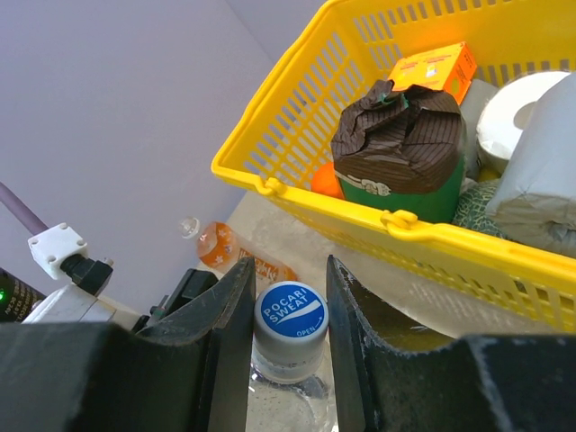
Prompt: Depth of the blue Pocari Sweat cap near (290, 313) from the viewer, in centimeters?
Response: approx. 12.7 centimeters

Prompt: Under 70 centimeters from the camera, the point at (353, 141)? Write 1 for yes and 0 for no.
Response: 1

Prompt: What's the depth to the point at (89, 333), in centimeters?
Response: approx. 3.4 centimeters

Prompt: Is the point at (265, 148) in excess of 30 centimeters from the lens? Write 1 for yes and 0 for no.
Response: 1

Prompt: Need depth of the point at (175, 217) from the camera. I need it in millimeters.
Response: approx. 776 millimeters

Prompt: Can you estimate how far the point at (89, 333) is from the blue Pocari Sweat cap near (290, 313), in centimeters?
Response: approx. 9.7 centimeters

